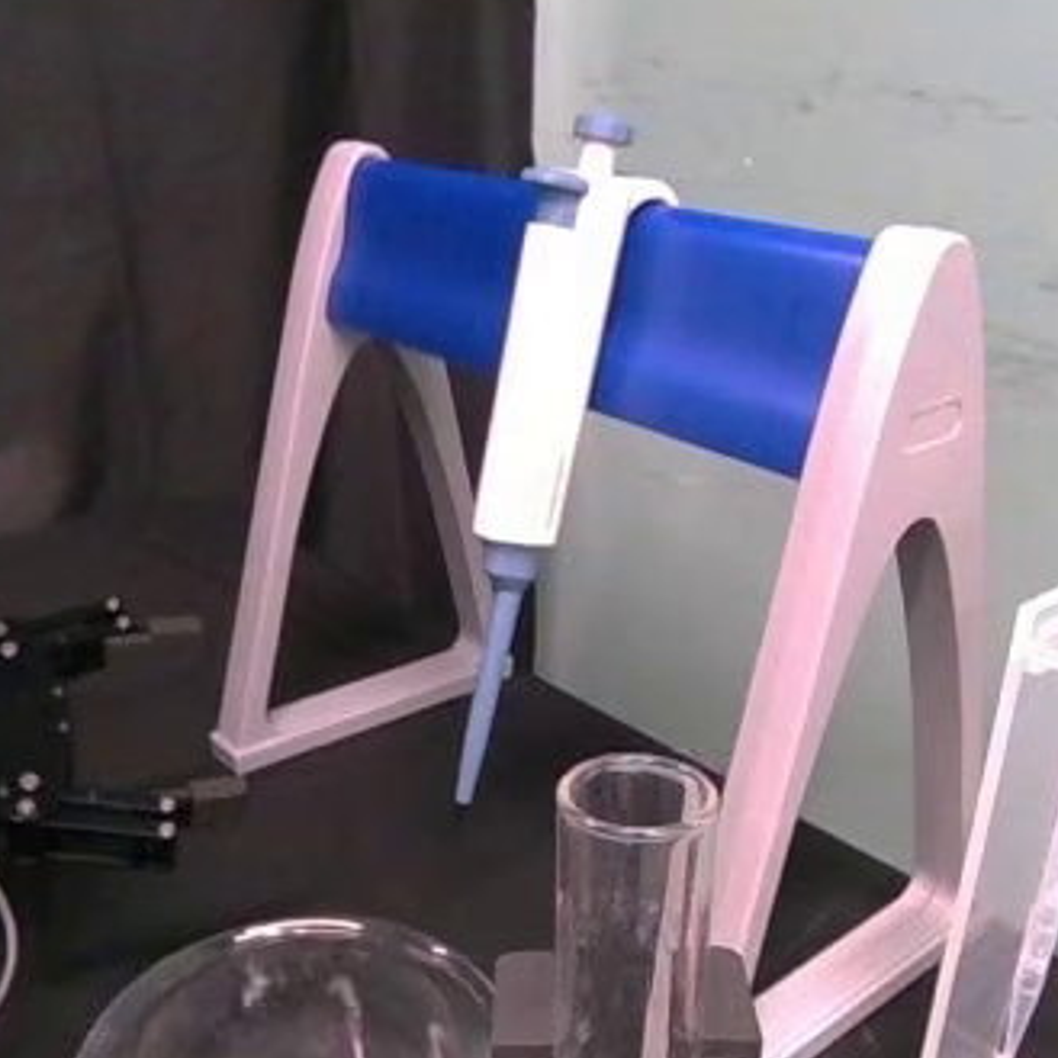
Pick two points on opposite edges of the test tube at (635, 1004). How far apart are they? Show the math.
True size ~ 1.6 cm
Endpoints: (558, 1004), (696, 1005)
Size in the image = sqrt((696 - 558)**2 + (1005 - 1004)**2) = 138 px
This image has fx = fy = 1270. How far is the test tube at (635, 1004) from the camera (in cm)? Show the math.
Depth = focal length * true size / size in the image = 1270 * 1.6 / 138 = 14.7 cm
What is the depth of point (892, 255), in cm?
33.5
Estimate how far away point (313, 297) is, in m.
0.536
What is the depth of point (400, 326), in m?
0.503
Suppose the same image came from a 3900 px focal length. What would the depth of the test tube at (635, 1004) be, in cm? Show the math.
Depth = focal length * true size / size in the image = 3900 * 1.6 / 138 = 45.2 cm
